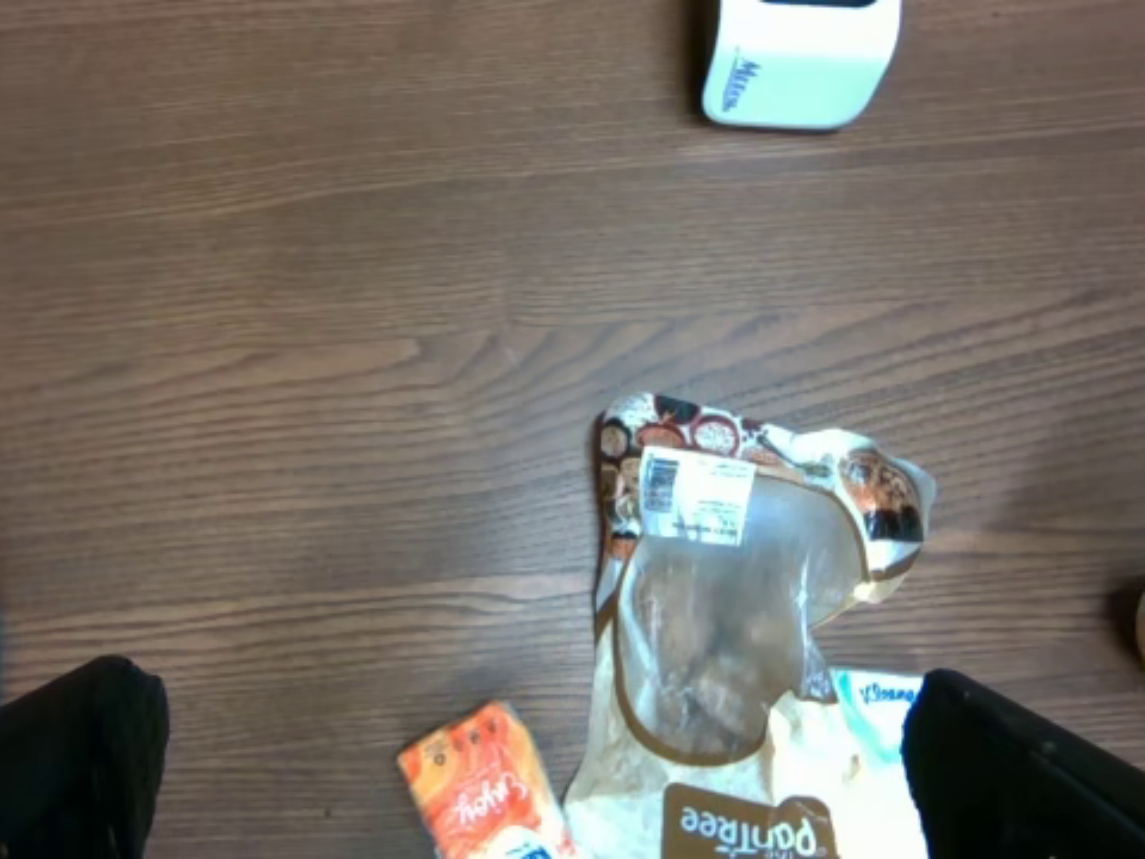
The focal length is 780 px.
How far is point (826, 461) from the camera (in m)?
0.317
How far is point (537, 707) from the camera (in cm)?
35.5
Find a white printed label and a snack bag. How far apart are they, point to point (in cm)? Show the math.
White printed label: at (695, 485), depth ≈ 32.5 cm
Snack bag: at (769, 521), depth ≈ 31.0 cm
Difference in the image plane ≈ 3.0 cm
Depth difference = 32.5 − 31.0 = 1.5 cm
Straight-line distance = √(difference in the image plane² + depth difference²) = √(3.0² + 1.5²) = 3.4 cm
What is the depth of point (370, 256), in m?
0.408
